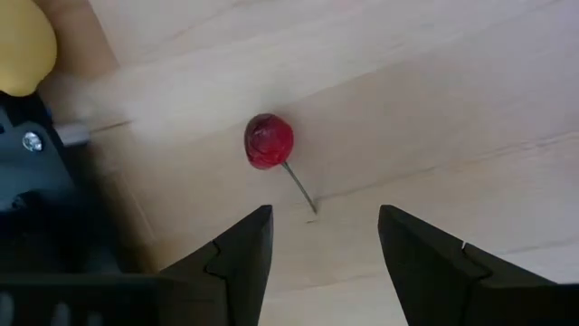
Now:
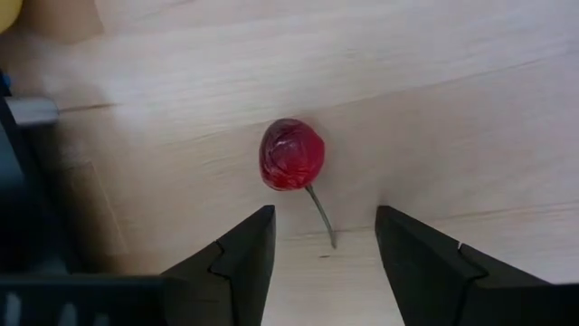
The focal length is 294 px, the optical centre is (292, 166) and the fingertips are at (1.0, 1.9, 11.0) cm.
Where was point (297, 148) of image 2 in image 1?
[269, 134]
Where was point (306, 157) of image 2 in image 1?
[278, 140]
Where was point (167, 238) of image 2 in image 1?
[185, 225]
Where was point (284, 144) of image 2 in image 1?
[259, 133]
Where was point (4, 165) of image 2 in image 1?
[59, 176]
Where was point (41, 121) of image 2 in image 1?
[78, 141]
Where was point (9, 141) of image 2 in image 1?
[60, 158]
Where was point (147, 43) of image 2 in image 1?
[155, 69]
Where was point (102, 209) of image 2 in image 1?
[132, 207]
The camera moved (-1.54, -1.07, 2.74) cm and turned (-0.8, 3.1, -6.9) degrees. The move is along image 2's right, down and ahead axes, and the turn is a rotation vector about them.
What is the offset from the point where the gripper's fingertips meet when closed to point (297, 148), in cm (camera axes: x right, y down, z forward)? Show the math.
Match in image 1: (269, 134)
Lens distortion: small
Without the rotation = (269, 134) rotated by (0.8, -3.1, 6.9) degrees = (257, 126)
Parallax in x = 257 − 297 = -40 px
Pixels from centre = 257 − 292 = -35 px
Depth = (focal length × move right − pixels from centre × move ahead) / parallax = (294 × (-1.54) − (-35) × 2.74) / (-40) = (-452.76 − (-95.9)) / (-40) = -356.86 / (-40) = 8.9 cm
Right of the camera = (x − centre x) × depth / focal length = (297 − 292) × 8.9 / 294 = 0.2 cm
Down from the camera = (y − centre y) × depth / focal length = (148 − 166) × 8.9 / 294 = -0.5 cm
Offset = (right, down, depth) − fingertips = (0.2, -0.5, 8.9) − (1.0, 1.9, 11.0) = (-0.8, -2.4, -2.1) cm
Would closing now pinch that exact spot? no
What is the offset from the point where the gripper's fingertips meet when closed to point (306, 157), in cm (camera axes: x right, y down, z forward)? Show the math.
Match in image 1: (278, 140)
Lens distortion: small
Without the rotation = (278, 140) rotated by (0.8, -3.1, 6.9) degrees = (266, 133)
Parallax in x = 266 − 306 = -40 px
Pixels from centre = 266 − 292 = -26 px
Depth = (focal length × move right − pixels from centre × move ahead) / parallax = (294 × (-1.54) − (-26) × 2.74) / (-40) = (-452.76 − (-71.24)) / (-40) = -381.52 / (-40) = 9.5 cm
Right of the camera = (x − centre x) × depth / focal length = (306 − 292) × 9.5 / 294 = 0.5 cm
Down from the camera = (y − centre y) × depth / focal length = (157 − 166) × 9.5 / 294 = -0.3 cm
Offset = (right, down, depth) − fingertips = (0.5, -0.3, 9.5) − (1.0, 1.9, 11.0) = (-0.5, -2.2, -1.5) cm
Would closing now pinch that exact spot? no
